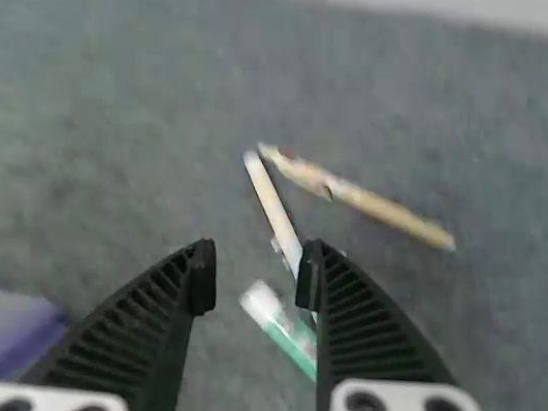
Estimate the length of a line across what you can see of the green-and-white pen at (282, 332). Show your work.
Real size ≈ 1.7 cm
Edge pixels: (274, 341), (295, 321)
Size in pixels = √((295 - 274)² + (341 - 321)²) = 29 px
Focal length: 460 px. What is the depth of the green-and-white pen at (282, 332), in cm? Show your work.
Distance = focal length × real size / size in pixels = 460 × 1.7 / 29 = 27.0 cm
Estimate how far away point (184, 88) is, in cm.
34.1
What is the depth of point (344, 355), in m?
0.086
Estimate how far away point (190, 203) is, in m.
0.302
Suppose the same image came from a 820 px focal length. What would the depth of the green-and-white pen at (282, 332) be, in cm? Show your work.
Distance = focal length × real size / size in pixels = 820 × 1.7 / 29 = 48.1 cm
